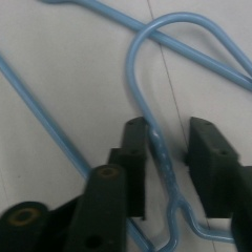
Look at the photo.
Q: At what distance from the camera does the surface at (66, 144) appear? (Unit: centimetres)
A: 11.4
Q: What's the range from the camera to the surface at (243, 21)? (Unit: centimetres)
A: 10.6
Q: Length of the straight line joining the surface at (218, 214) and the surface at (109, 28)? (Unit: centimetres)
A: 9.5
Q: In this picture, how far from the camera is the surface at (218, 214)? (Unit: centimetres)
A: 7.1
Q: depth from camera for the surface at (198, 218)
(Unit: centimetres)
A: 10.9
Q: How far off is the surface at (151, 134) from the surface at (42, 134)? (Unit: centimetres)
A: 5.4
